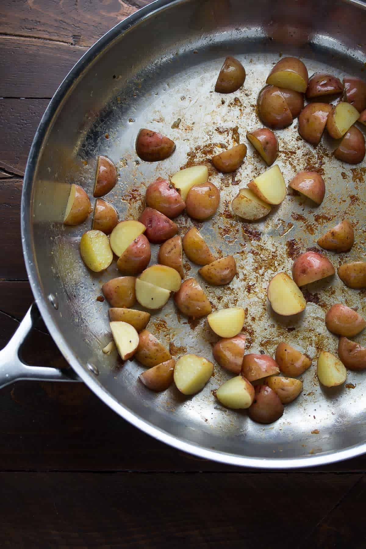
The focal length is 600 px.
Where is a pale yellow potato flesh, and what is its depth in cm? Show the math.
Location: (285, 295)
Endpoints: (274, 276), (296, 313)
Span in pixels = sqrt((296 - 274)^2 + (313 - 276)^2) = 43 px
True span: about 3.3 cm
Distance from the camera = focal length * true span / span in pixels = 600 * 3.3 / 43 = 46.0 cm
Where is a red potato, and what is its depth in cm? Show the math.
Location: (273, 108)
Endpoints: (264, 87), (282, 128)
Span in pixels = sqrt((282 - 264)^2 + (128 - 87)^2) = 45 px
True span: about 3.6 cm
Distance from the camera = focal length * true span / span in pixels = 600 * 3.6 / 45 = 48.0 cm
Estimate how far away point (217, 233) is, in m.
0.480
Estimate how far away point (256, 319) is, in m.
0.472
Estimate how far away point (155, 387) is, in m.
0.459
